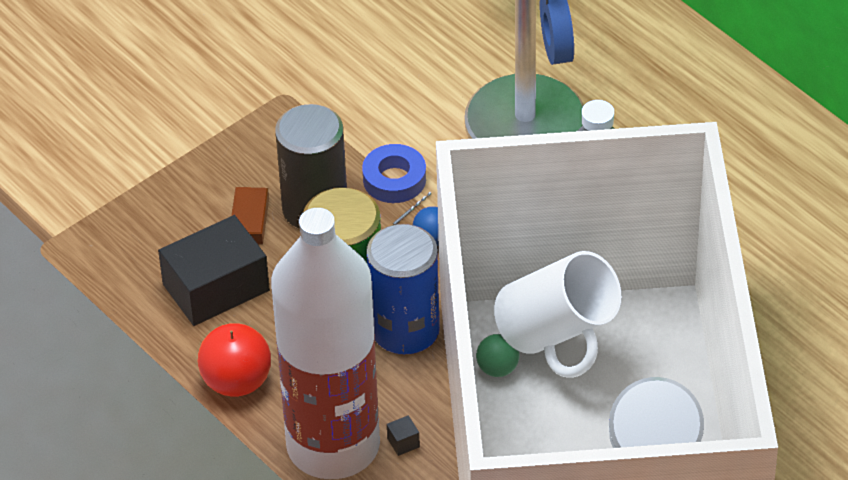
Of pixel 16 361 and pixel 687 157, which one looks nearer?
pixel 687 157

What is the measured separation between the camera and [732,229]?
108.39 inches

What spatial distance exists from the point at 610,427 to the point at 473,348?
0.789 ft

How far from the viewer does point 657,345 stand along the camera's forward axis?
9.668ft

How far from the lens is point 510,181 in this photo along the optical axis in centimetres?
286.4

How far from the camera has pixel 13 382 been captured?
4074mm

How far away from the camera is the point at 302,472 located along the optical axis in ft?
9.382

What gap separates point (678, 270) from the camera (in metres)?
2.977

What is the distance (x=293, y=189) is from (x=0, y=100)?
0.370 m

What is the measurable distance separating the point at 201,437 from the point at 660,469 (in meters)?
1.489

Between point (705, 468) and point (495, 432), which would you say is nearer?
point (705, 468)

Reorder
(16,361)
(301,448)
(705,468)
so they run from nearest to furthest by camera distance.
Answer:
(705,468), (301,448), (16,361)

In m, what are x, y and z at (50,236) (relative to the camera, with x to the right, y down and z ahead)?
(-0.373, -0.003, 3.068)

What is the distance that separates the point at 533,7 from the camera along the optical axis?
3.014 metres

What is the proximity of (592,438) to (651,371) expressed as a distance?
99mm

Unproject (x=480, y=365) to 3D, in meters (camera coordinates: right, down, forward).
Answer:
(0.053, 0.119, 2.909)

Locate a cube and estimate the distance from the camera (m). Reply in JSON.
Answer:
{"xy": [403, 435], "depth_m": 2.856}

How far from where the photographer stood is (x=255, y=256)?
2.966 m
